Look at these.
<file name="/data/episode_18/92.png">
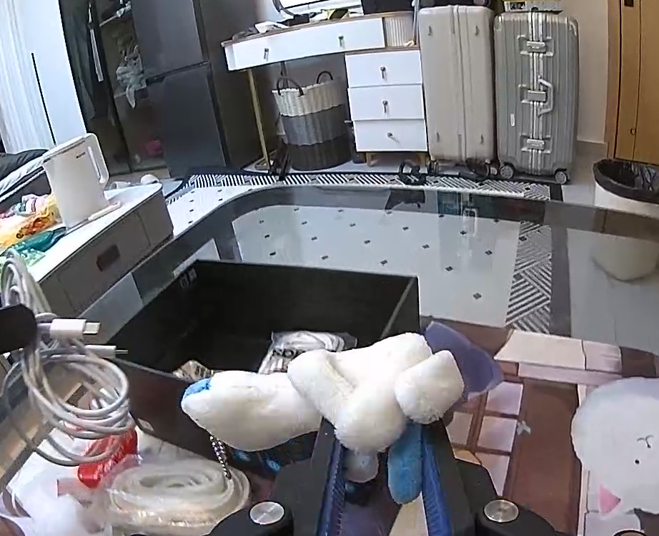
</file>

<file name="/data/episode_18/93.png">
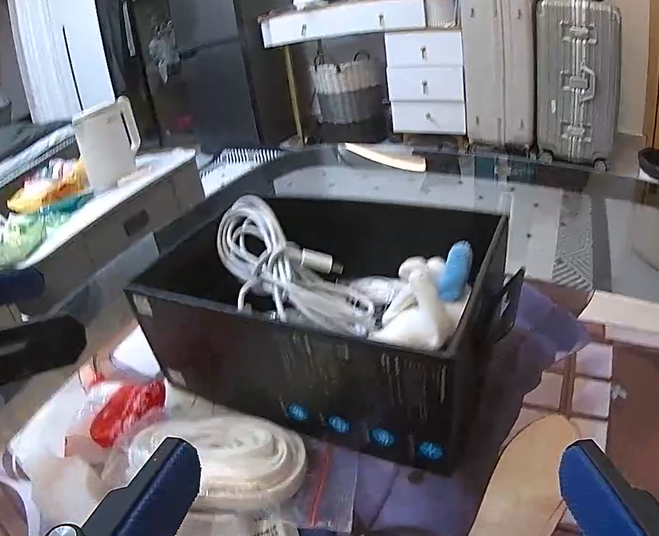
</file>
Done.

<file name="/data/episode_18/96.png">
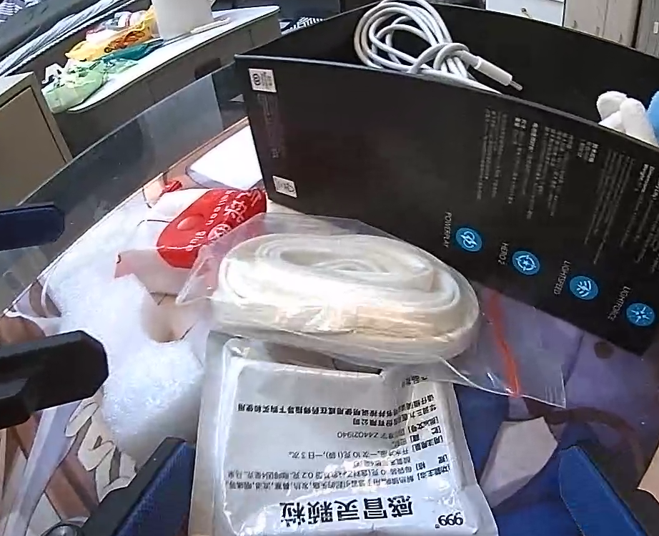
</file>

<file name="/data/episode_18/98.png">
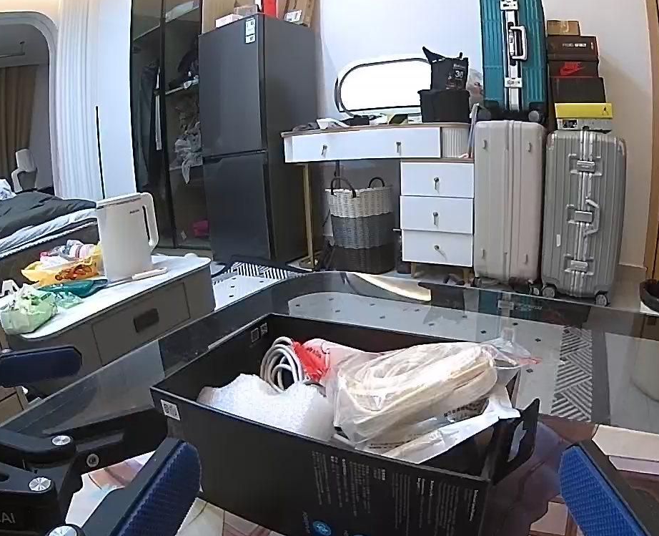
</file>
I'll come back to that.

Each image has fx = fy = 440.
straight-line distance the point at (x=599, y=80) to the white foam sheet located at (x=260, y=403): 77.0 inches
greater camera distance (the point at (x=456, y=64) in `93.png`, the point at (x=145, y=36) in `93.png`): the point at (x=145, y=36) in `93.png`
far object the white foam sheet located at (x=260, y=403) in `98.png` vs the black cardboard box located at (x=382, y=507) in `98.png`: the white foam sheet
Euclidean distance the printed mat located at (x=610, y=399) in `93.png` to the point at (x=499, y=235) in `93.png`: 4.2 inches
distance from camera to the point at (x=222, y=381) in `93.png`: 8.5 inches
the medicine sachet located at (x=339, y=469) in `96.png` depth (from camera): 4.2 inches
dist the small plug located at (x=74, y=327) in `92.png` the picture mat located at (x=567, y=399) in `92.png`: 11.3 inches
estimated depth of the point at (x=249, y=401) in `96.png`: 4.5 inches
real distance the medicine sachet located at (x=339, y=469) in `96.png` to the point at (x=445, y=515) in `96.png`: 1.2 inches
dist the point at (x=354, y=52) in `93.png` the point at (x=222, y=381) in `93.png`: 94.4 inches
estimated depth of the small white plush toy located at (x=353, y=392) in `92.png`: 4.2 inches
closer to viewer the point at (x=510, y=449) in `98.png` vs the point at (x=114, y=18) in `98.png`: the point at (x=510, y=449) in `98.png`
